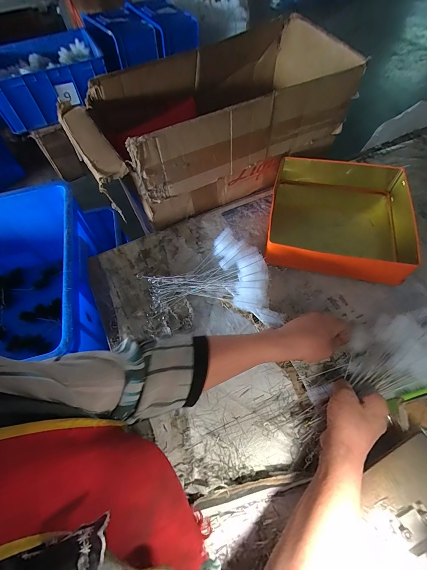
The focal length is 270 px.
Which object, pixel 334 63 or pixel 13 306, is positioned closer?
pixel 334 63

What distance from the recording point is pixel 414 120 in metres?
0.823

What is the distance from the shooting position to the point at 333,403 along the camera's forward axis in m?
0.319

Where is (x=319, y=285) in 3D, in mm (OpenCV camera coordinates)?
(195, 0, 493)

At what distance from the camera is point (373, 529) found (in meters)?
0.276

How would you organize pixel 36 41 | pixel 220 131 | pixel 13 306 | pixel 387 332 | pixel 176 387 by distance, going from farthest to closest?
pixel 36 41 > pixel 13 306 > pixel 220 131 > pixel 387 332 > pixel 176 387

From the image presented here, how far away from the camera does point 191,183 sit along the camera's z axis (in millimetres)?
506

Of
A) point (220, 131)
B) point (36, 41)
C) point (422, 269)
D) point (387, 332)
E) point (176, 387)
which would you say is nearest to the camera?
point (176, 387)

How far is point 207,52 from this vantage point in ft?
1.831

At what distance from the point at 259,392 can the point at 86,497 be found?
0.908 ft

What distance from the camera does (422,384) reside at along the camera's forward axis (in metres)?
0.358

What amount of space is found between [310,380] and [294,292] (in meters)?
0.153

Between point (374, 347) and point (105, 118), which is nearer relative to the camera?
point (374, 347)

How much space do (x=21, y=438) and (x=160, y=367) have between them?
0.150m

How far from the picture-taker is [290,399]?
0.408 meters

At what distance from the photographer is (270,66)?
664mm

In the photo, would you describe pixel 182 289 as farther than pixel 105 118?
No

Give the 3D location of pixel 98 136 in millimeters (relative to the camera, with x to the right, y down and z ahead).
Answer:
(-214, -274, 495)

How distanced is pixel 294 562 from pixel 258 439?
0.154 metres

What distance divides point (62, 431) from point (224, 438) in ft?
0.825

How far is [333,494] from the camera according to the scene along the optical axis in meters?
0.255

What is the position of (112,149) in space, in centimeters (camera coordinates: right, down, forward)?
(-18.3, -24.6, 48.4)

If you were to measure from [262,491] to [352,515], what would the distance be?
10.5 centimetres
